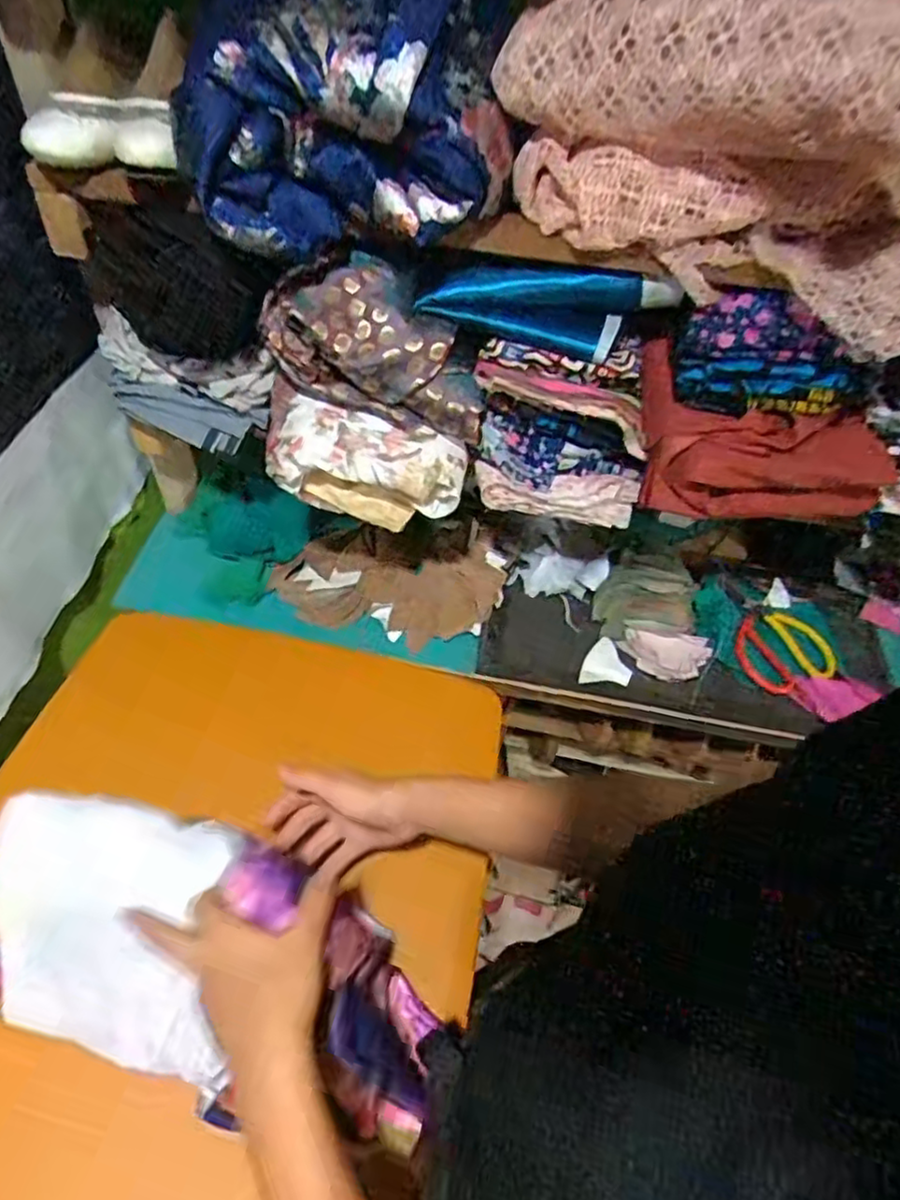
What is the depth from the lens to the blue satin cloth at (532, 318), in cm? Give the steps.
Edges: (437, 278), (678, 306)
True size across the view ≈ 22.7 cm
Apparent size = √((678 − 437)² + (306 − 278)²) = 243 px
Focal length ≈ 660 px
Depth = focal length × true size / apparent size = 660 × 22.7 / 243 = 61.7 cm
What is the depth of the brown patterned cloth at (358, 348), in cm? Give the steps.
Edges: (260, 321), (482, 394)
True size across the view ≈ 22.7 cm
Apparent size = √((482 − 260)² + (394 − 321)²) = 234 px
Depth = focal length × true size / apparent size = 660 × 22.7 / 234 = 64.0 cm
